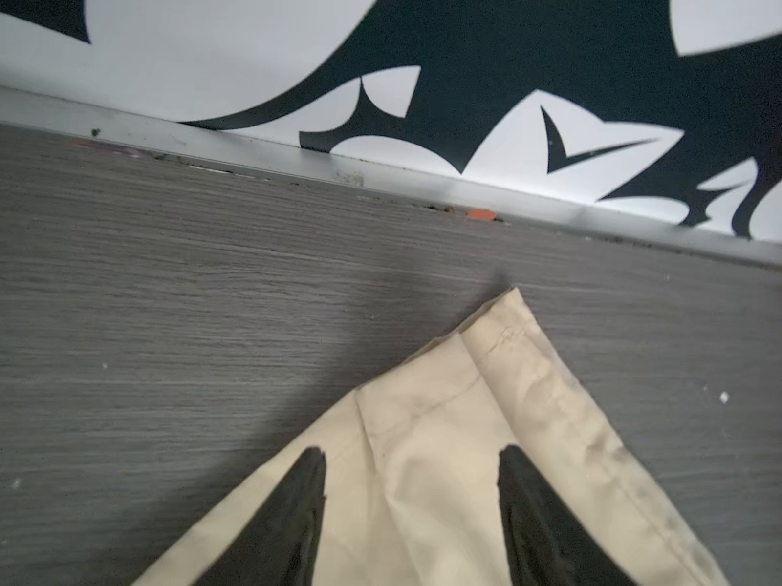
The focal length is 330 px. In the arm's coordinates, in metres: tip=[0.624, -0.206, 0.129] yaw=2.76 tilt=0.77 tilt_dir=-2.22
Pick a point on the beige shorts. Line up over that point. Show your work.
Beige shorts: at (511, 385)
Spot straight below the gripper: (367, 434)
Error right in the image ≈ 0.097 m
Error up in the image ≈ 0.019 m
Image right, in the arm's axes = (cos(yaw), sin(yaw)) = (cos(2.76), sin(2.76)) = (-0.928, 0.372)
Image up, in the arm's axes = (-sin(yaw), cos(yaw)) = (-0.372, -0.928)
Move = error right * image right + error up * image up = 0.097 * (-0.928, 0.372) + 0.019 * (-0.372, -0.928) = (-0.097, 0.018) m
New position = tip + move = (0.624, -0.206) + (-0.097, 0.018) = (0.527, -0.188) m
Length of the move = sqrt((-0.097)^2 + 0.018^2) = 0.099 m
Already lined up (within 0.02 m)? 0.099 >= 0.02, so no
